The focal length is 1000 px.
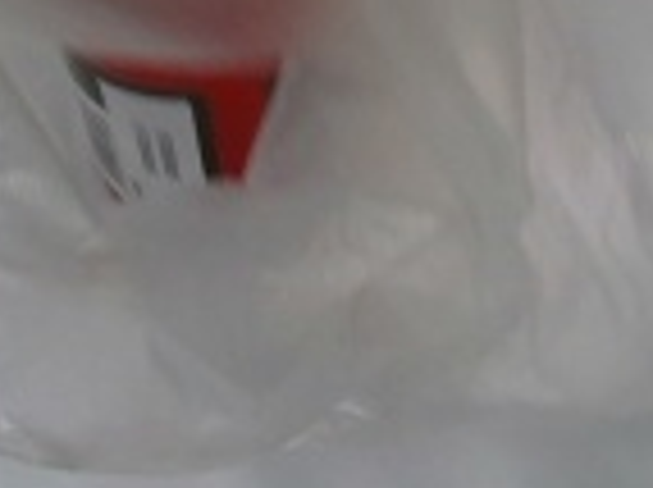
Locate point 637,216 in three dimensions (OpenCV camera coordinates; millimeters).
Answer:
(69, -7, 228)

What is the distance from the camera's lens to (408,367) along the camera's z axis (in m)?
0.210

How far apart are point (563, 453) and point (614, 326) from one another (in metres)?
0.031

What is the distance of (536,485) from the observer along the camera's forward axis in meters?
0.198

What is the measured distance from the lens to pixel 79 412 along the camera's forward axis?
205mm

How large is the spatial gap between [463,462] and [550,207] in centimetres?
6.3

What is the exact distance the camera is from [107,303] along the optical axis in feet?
0.717

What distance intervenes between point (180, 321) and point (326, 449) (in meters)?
0.042

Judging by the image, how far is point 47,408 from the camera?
0.205 meters

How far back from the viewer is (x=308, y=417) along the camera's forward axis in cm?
20.5

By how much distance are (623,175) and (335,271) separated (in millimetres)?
72

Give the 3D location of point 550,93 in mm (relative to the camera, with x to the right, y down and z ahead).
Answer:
(54, -37, 241)

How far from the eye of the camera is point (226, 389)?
20.8 cm

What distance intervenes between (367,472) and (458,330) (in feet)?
0.118

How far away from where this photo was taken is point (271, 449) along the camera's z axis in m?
0.201

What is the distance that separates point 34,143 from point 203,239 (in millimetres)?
53

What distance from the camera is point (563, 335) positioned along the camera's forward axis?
8.43 inches

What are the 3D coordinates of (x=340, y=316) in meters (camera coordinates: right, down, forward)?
(0.003, 0.015, 0.214)
